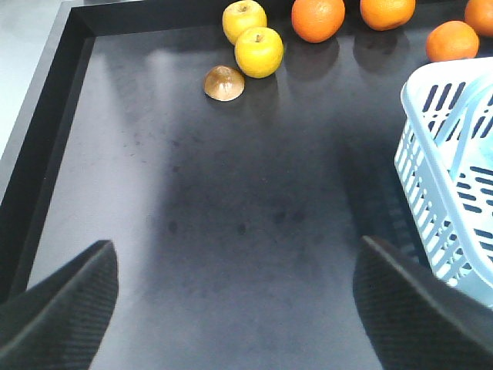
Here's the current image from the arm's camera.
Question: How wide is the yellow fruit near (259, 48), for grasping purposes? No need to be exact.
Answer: 8 cm

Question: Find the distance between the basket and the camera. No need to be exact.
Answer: 34 cm

